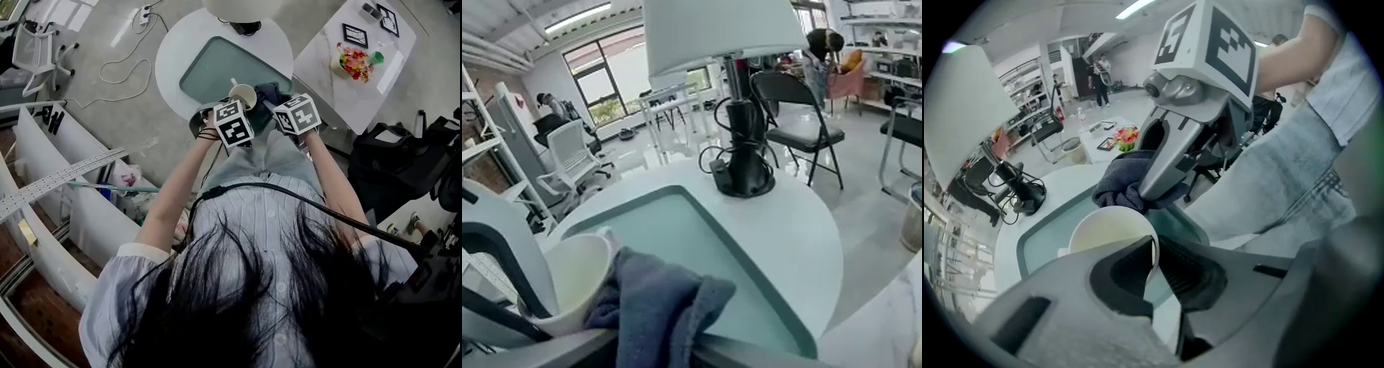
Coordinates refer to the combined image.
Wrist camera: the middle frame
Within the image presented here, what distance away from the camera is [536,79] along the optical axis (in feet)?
11.219

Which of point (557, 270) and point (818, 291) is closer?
point (557, 270)

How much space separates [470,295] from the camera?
5.3 centimetres

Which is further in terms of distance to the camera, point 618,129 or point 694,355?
point 618,129

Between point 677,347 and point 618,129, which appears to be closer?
point 677,347

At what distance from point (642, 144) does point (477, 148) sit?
281.1 cm

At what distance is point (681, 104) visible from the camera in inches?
109.29

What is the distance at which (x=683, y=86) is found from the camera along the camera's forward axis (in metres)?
2.448

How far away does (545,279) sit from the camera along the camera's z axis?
9.1 cm

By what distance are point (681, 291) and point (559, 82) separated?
199.98 inches

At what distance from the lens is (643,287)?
0.085m

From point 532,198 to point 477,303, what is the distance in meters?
2.001

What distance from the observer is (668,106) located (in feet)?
8.965

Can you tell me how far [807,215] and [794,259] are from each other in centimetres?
8.2

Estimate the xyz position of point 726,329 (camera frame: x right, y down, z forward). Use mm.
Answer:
(36, 120, 144)

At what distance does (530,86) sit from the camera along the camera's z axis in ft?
11.149

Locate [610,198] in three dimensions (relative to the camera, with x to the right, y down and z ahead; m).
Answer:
(-0.176, 0.029, 0.407)
